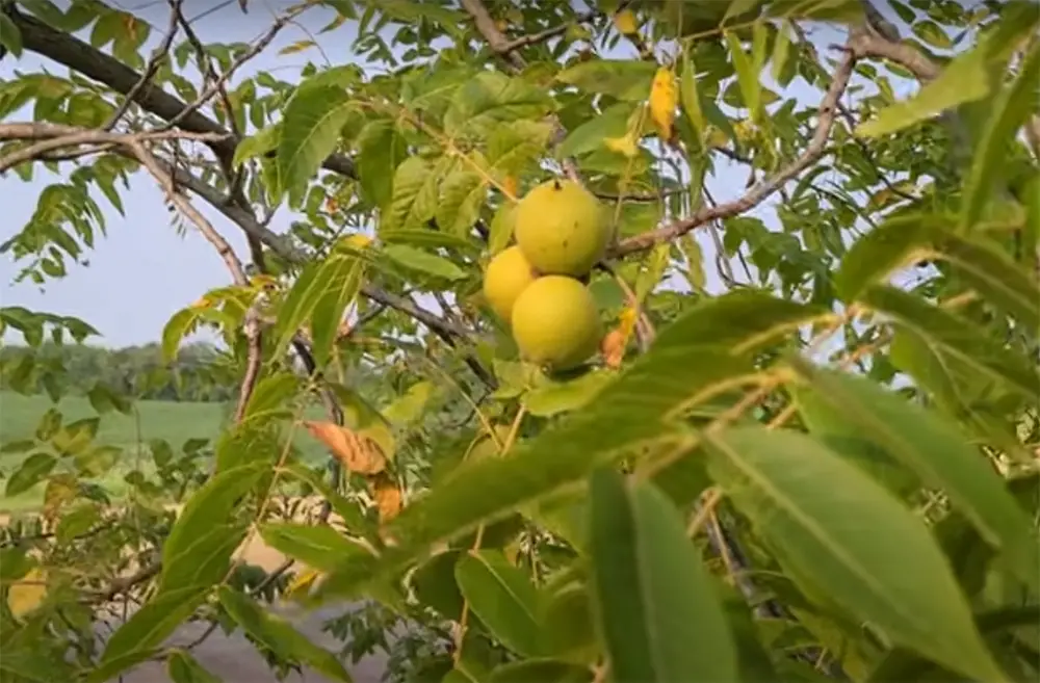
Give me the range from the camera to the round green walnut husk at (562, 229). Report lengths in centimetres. 93.1
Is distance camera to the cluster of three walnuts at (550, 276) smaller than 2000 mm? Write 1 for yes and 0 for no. 1
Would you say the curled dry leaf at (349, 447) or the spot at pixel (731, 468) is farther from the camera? curled dry leaf at (349, 447)
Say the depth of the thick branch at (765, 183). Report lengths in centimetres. 103.7
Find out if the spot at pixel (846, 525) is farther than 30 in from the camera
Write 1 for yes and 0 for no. 0
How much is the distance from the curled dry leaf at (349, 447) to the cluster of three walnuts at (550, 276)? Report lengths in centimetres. 17.6
